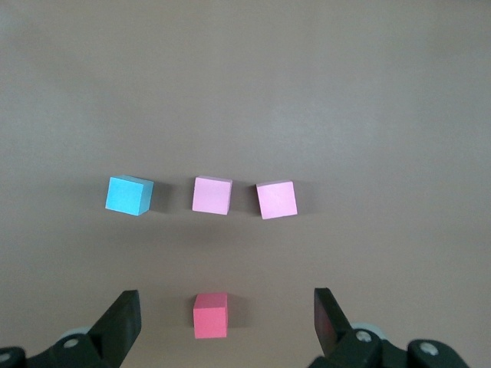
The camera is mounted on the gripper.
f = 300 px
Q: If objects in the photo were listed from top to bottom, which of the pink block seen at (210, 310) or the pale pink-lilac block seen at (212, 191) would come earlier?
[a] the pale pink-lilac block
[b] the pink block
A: a
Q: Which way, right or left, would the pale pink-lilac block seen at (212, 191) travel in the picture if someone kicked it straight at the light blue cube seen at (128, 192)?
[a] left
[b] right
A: a
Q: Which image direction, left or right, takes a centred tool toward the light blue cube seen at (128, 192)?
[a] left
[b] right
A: a
